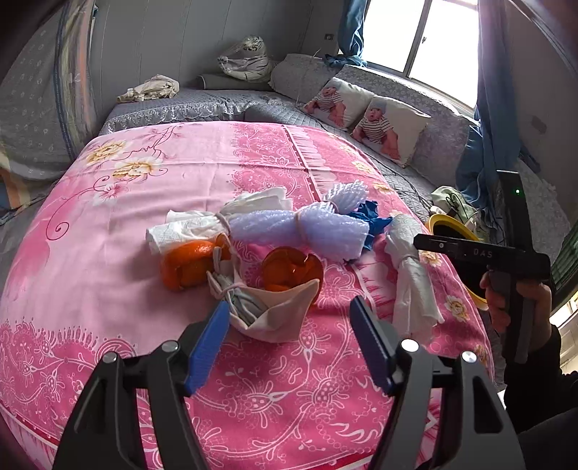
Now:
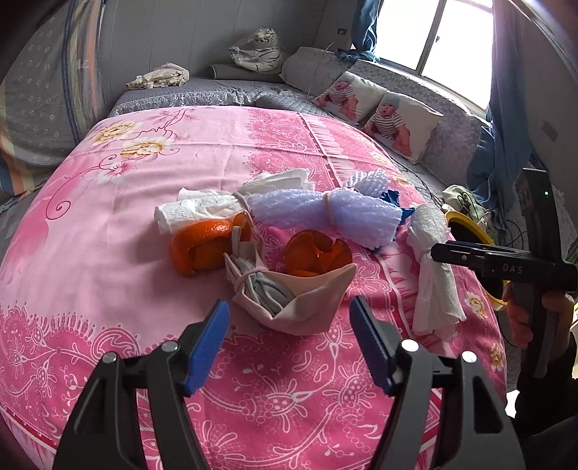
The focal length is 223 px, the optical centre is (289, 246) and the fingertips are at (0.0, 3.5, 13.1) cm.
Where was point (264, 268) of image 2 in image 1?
[242, 283]
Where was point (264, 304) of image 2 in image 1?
[242, 316]
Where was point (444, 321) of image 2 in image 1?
[422, 325]
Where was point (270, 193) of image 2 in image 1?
[245, 215]
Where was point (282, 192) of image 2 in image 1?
[256, 214]
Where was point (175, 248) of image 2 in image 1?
[164, 267]
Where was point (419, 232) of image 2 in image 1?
[397, 240]
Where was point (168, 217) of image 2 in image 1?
[157, 240]
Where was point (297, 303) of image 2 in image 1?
[269, 315]
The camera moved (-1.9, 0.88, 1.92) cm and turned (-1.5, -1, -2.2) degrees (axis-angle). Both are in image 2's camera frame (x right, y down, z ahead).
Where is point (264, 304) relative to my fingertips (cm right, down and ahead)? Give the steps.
Match in image 1: (242, 316)
Lens distortion: too large to triangulate
Depth by eye ≈ 14.3 cm
Right of the camera ≈ -1.6 cm
Down from the camera ≈ 3.9 cm
From the fingertips = (right, down, depth) - fingertips = (-1.6, 3.9, 14.3) - (0.0, 3.5, 13.1) = (-1.6, 0.4, 1.2) cm
If I closed now, would that point be between the fingertips? maybe
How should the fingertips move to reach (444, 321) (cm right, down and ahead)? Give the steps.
Match in image 1: (422, 325)
Lens distortion: too large to triangulate
Depth by eye ≈ 16.2 cm
Right of the camera ≈ 14.5 cm
Down from the camera ≈ 7.1 cm
From the fingertips = (right, down, depth) - fingertips = (14.5, 7.1, 16.2) - (0.0, 3.5, 13.1) = (14.5, 3.6, 3.1) cm
If I closed now, would that point be between the fingertips? no
